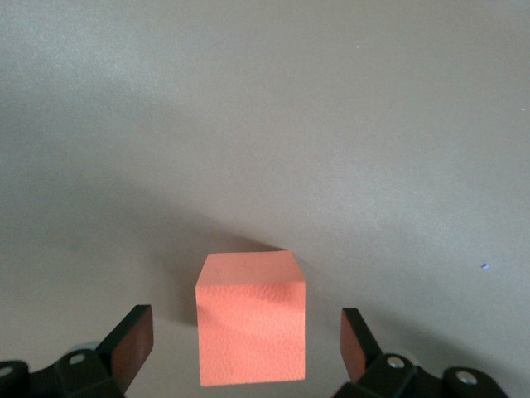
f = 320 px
check: width of the orange block at (x=249, y=293) < 1 inch?
1. No
2. Yes
1. No
